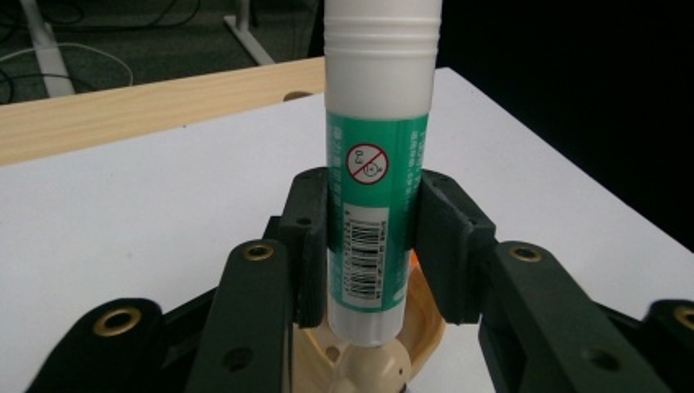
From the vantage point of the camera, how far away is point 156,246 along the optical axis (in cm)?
24.3

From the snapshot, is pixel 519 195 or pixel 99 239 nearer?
pixel 99 239

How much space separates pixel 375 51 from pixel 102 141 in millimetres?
325

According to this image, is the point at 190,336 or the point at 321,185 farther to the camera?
the point at 321,185

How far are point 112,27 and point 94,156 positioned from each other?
1.491m

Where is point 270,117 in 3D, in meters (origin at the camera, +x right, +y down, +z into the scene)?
(-0.077, -0.080, 0.358)

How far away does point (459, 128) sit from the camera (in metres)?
0.431

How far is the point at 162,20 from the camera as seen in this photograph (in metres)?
1.521

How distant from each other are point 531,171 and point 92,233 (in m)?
0.427

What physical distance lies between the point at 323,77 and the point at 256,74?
3.39 inches

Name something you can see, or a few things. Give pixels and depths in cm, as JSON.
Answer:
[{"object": "glue stick", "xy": [375, 189], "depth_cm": 9.1}]

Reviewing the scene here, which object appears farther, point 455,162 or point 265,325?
point 455,162

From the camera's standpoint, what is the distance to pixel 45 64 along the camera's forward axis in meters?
1.139

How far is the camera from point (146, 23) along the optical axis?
1478 millimetres

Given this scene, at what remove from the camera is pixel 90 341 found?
0.178 feet

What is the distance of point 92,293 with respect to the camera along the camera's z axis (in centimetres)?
21.4

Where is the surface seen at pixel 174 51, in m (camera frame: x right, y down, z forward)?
(-0.688, -0.579, 1.406)

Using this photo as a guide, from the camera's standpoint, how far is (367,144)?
0.285ft
